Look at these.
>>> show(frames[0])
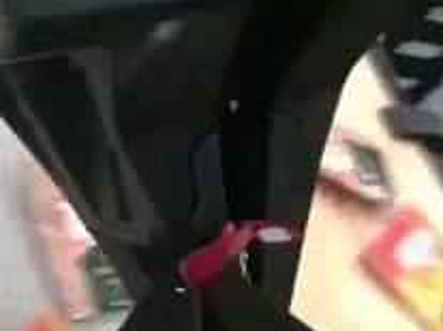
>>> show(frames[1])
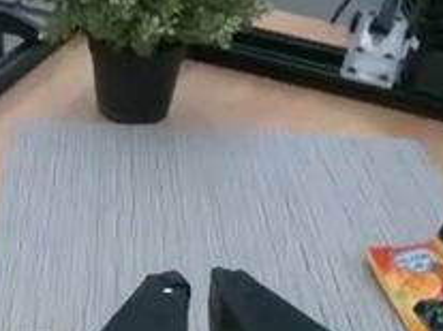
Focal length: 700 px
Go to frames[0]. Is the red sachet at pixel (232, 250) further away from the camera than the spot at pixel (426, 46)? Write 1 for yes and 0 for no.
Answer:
0
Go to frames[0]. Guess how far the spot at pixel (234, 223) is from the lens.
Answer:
Looks like 0.119 m.
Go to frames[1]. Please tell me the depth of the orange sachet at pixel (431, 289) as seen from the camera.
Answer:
Its depth is about 0.483 m.
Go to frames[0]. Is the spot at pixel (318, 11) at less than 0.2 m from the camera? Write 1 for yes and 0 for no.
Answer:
1
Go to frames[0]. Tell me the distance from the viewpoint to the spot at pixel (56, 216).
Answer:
Close to 0.297 m.
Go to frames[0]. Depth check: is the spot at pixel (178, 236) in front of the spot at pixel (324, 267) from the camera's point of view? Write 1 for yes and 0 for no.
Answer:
1
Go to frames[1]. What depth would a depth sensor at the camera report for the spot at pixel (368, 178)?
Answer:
It's 0.594 m away.
